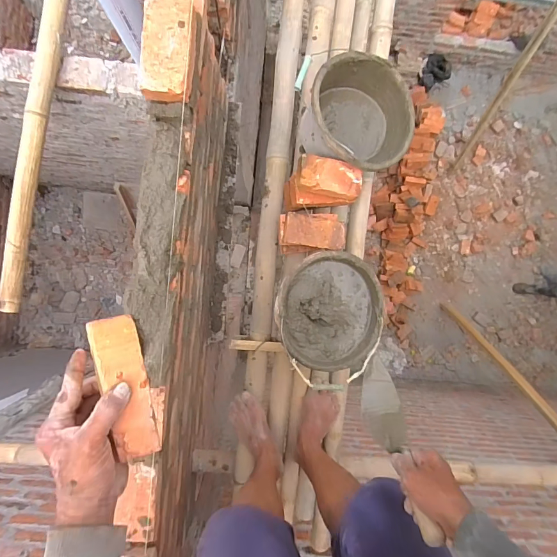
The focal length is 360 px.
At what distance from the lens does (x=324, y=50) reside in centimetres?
107.7

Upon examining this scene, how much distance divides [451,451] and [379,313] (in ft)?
5.764

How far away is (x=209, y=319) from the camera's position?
1.178 meters

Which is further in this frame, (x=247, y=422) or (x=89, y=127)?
(x=89, y=127)

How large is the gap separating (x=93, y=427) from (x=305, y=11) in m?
1.214

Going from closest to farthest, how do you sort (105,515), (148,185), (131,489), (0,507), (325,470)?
(105,515), (148,185), (131,489), (325,470), (0,507)

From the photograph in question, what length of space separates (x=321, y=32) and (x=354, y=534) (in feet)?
4.009

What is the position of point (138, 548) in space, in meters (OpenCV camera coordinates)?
(-0.281, 0.542, 0.720)

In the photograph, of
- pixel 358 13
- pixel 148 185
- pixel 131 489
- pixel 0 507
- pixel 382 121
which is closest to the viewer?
pixel 148 185

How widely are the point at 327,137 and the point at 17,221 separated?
0.980 metres

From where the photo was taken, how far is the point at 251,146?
107.46 inches

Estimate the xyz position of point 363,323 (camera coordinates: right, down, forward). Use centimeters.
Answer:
(22.0, 11.7, 93.2)

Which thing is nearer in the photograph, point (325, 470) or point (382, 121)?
point (325, 470)

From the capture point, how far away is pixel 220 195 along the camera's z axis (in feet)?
3.866

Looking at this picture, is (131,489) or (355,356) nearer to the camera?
(131,489)

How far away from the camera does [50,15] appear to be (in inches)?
42.28

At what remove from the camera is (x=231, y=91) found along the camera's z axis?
3.847ft

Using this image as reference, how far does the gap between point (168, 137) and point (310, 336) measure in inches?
22.11

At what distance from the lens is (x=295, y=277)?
2.934 ft

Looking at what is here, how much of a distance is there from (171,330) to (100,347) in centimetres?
29.5

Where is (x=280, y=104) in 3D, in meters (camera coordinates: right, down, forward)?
(0.005, -0.503, 1.038)

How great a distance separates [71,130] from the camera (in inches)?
64.41

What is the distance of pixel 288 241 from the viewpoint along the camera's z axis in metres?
0.942
